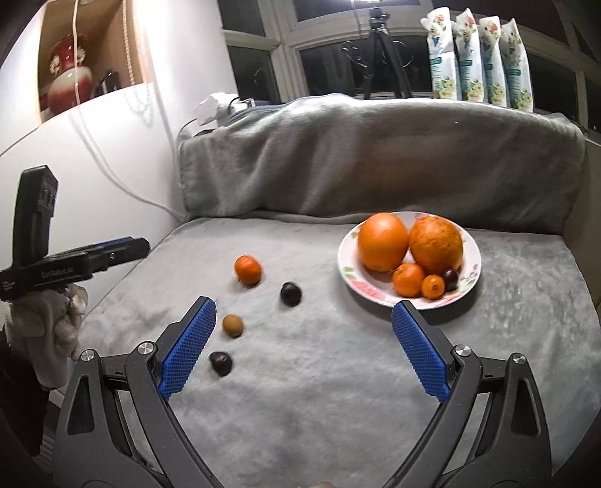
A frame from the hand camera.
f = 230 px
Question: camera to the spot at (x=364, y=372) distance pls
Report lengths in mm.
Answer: About 174 millimetres.

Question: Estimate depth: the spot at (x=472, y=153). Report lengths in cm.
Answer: About 24.8 centimetres.

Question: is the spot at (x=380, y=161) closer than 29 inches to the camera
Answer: Yes.

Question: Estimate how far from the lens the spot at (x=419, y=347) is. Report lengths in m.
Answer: About 0.081 metres.

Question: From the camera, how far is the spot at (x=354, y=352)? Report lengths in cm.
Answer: About 19.6 centimetres.

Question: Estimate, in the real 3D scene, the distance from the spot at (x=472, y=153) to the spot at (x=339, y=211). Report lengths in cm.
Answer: About 24.7 centimetres.

